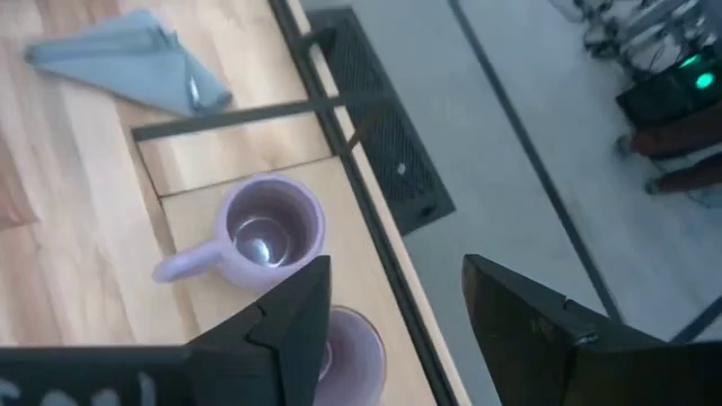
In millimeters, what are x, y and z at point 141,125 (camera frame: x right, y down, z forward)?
(-251, -90, 411)

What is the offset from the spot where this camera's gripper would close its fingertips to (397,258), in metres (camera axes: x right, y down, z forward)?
(0.032, 0.049, 0.349)

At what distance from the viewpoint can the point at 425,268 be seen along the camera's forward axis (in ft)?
4.67

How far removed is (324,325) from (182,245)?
0.30 m

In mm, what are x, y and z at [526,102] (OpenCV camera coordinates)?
(869, -550, 1948)

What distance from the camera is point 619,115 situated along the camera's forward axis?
220.8 centimetres

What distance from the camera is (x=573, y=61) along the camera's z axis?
2.21 m

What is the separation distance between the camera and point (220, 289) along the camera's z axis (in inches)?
13.75

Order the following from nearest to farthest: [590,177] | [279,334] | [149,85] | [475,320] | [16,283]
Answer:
[279,334] < [475,320] < [16,283] < [149,85] < [590,177]

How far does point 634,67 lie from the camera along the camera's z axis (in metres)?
2.30

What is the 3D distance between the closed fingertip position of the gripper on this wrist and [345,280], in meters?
0.29

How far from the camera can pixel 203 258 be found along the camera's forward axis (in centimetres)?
26.3

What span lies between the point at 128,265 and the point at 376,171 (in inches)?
20.19

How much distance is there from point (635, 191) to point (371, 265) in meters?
2.24

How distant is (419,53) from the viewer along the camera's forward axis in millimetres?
1778

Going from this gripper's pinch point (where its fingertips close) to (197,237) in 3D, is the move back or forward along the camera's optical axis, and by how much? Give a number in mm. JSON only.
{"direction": "forward", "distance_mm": 246}

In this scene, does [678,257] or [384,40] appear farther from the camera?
[678,257]

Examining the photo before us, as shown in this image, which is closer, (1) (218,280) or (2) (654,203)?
(1) (218,280)

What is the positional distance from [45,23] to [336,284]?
436 mm

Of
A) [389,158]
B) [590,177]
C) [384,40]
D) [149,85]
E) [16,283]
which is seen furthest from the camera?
[590,177]

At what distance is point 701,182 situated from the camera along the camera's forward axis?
1.87 metres

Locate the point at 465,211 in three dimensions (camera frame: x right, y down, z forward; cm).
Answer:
(44.0, 2.8, 158.2)

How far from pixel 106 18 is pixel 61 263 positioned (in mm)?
290

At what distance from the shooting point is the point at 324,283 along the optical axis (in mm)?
91

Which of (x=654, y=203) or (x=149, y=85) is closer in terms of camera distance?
(x=149, y=85)

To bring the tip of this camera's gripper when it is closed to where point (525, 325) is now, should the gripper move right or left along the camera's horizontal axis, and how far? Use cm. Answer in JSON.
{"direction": "right", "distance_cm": 2.2}

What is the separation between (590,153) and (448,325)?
4.394ft
